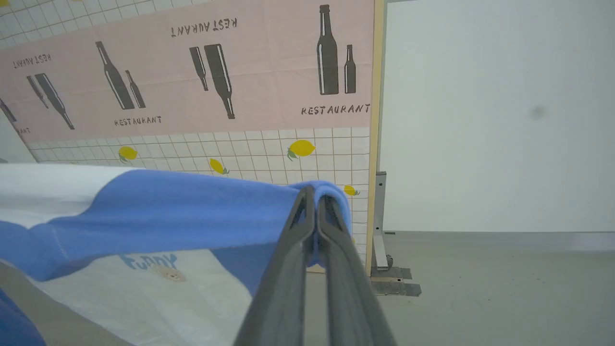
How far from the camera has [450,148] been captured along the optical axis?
792 millimetres

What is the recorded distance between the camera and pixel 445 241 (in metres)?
1.00

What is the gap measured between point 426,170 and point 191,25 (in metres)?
0.84

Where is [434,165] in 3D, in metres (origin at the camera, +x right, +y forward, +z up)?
(0.448, 0.832, 0.023)

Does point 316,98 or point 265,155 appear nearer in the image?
point 316,98

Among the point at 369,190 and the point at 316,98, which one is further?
the point at 369,190

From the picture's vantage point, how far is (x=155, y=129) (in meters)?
0.72

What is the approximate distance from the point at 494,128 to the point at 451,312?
24.33 inches

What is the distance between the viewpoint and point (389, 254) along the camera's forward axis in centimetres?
99.3

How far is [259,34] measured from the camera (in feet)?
1.78

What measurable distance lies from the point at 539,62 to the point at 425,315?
0.83 metres

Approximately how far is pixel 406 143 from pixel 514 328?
26.44 inches

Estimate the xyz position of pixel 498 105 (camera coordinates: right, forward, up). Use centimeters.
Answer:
(58.0, 69.9, 20.3)

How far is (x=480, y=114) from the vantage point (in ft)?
2.37

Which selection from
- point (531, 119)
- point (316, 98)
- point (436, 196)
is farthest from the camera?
point (436, 196)

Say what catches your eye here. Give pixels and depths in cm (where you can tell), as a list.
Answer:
- white wall [481,120]: 73.0 cm
- garment [168,206]

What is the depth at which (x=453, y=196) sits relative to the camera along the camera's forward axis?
2.896 feet

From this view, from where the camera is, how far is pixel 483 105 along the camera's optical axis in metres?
0.71
